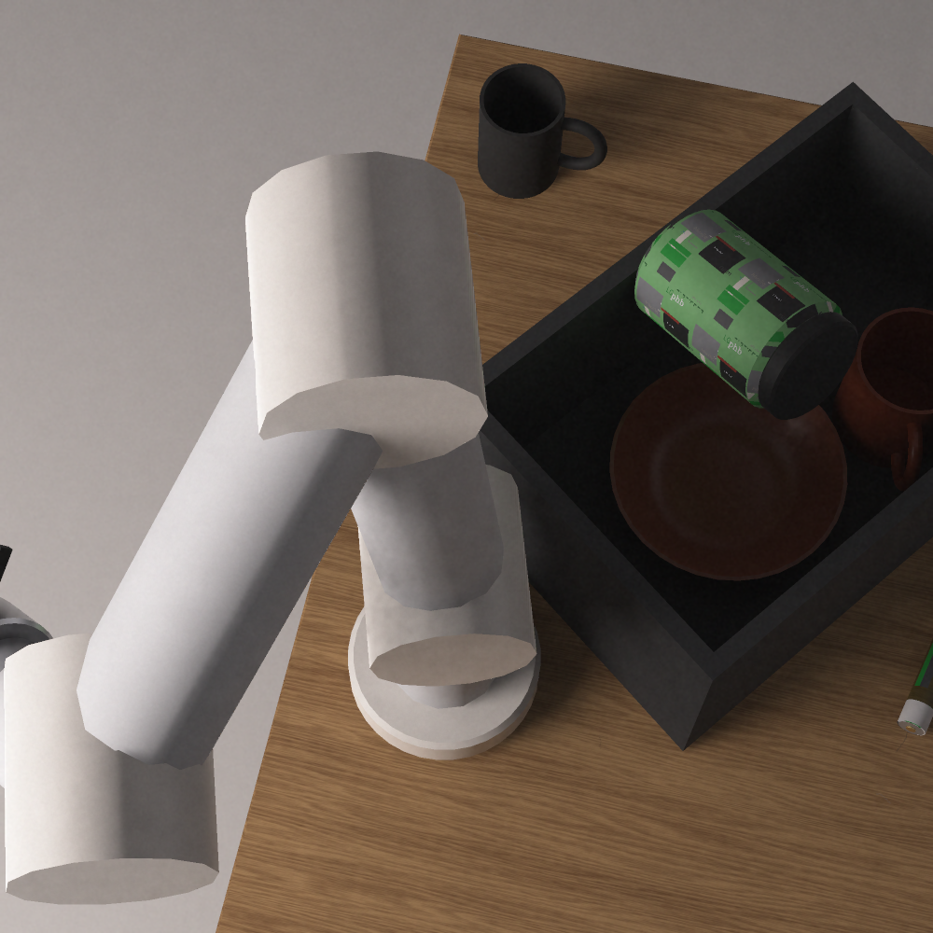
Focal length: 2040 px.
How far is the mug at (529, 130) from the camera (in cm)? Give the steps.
True size ≈ 10.0 cm
Edges: (500, 69), (553, 180)
Size in the image = sqrt((553 - 500)^2 + (180 - 69)^2) = 123 px
Depth = focal length * true size / size in the image = 2040 * 10.0 / 123 = 165.9 cm
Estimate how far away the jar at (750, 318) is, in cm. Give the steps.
True size ≈ 15.7 cm
Edges: (655, 238), (834, 388)
Size in the image = sqrt((834 - 655)^2 + (388 - 238)^2) = 234 px
Depth = focal length * true size / size in the image = 2040 * 15.7 / 234 = 136.9 cm
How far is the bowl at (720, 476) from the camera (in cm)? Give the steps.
True size ≈ 17.1 cm
Edges: (614, 438), (837, 519)
Size in the image = sqrt((837 - 614)^2 + (519 - 438)^2) = 237 px
Depth = focal length * true size / size in the image = 2040 * 17.1 / 237 = 147.2 cm
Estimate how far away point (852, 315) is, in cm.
156.8
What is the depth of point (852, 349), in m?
1.36
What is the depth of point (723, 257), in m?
1.35
